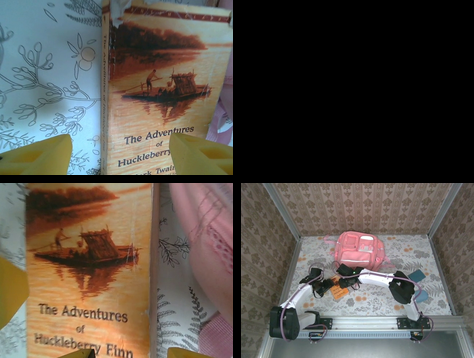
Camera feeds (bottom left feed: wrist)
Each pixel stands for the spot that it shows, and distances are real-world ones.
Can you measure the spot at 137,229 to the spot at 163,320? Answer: 0.071 m
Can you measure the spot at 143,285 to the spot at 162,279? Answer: 0.031 m
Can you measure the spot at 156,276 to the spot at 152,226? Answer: 0.037 m
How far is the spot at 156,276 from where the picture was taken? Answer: 0.139 m
